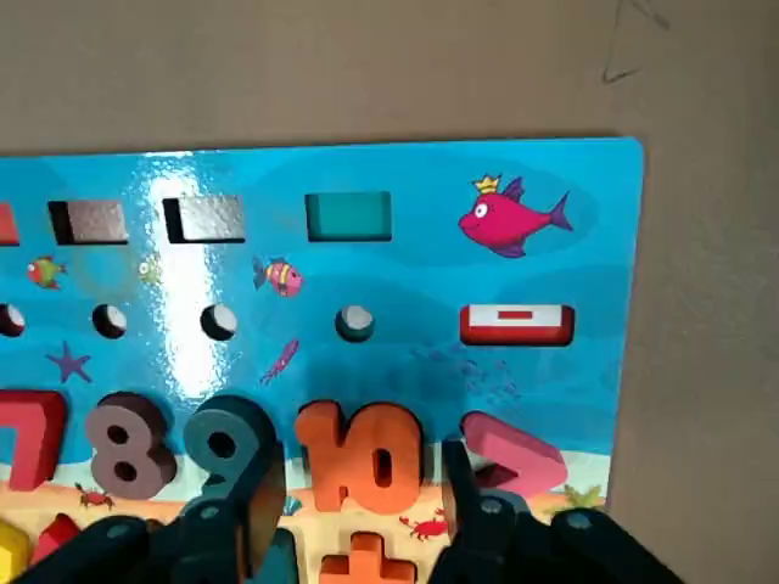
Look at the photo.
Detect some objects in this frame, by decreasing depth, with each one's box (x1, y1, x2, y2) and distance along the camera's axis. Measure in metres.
red puzzle piece: [0, 391, 67, 492], 0.162 m
brown number 8: [86, 392, 176, 500], 0.159 m
orange number 10: [296, 401, 421, 515], 0.153 m
red puzzle piece: [0, 202, 19, 246], 0.153 m
blue puzzle board: [0, 139, 644, 464], 0.149 m
pink number piece: [463, 411, 567, 499], 0.146 m

